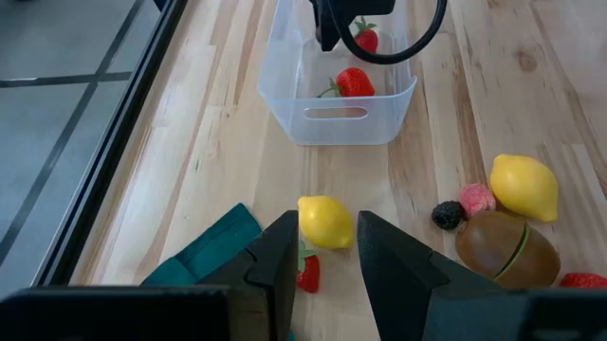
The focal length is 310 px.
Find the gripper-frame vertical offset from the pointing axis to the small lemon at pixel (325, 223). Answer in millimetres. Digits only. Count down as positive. 73
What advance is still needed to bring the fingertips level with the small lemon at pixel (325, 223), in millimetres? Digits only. 133
